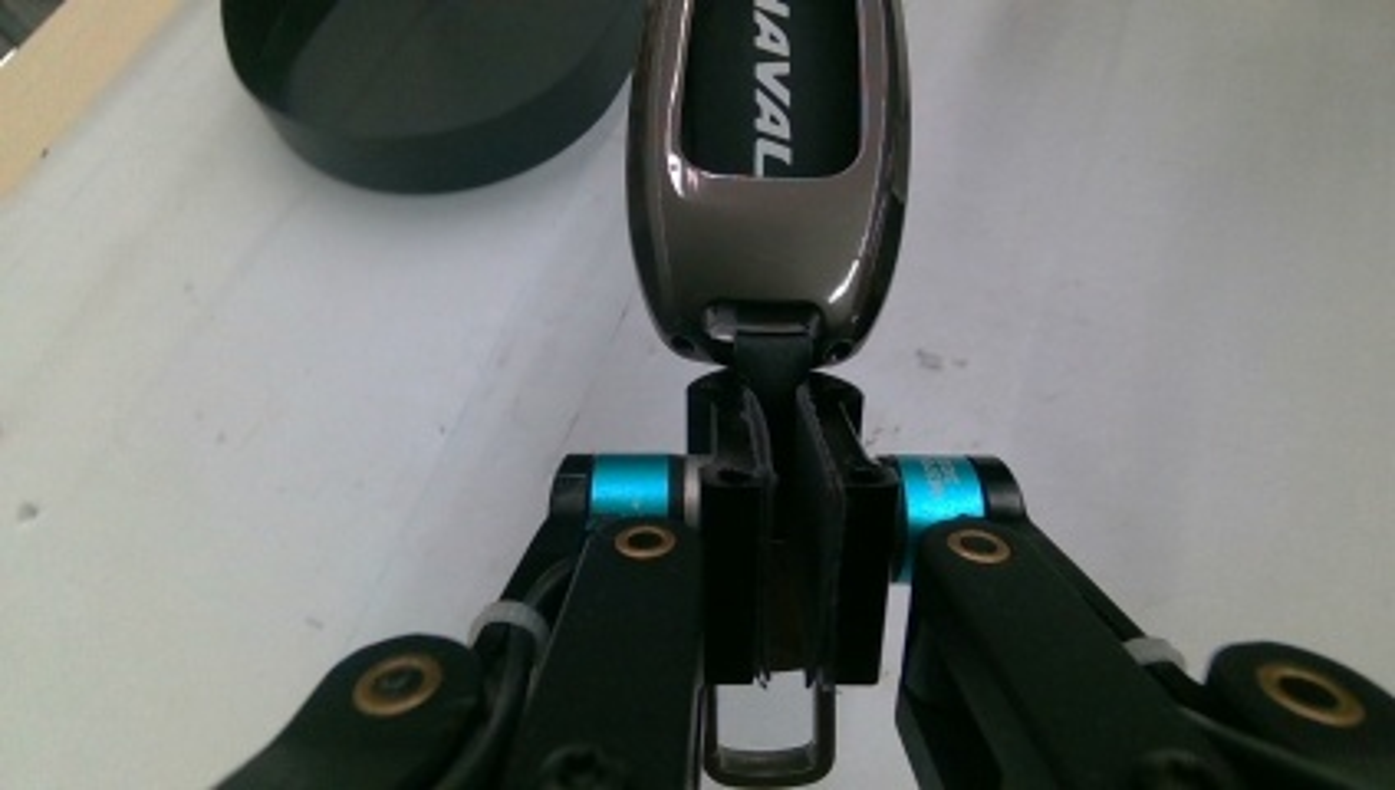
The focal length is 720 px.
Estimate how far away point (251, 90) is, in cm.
24.4
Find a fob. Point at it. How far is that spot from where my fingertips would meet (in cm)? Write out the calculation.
Where the fingertips would meet: at (758, 442), depth ≈ 11.4 cm
Fob: at (768, 169), depth ≈ 9.4 cm
Ahead = object depth − fingertip depth = 9.4 − 11.4 = -2.0 cm
Right of the fingertips ≈ 0.0 cm
Down from the fingertips ≈ -3.7 cm
Straight-line distance = √(ahead² + right² + down²) = √((-2.0)² + 0.0² + (-3.7)²) = 4.2 cm
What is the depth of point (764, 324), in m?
0.090
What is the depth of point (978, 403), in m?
0.223
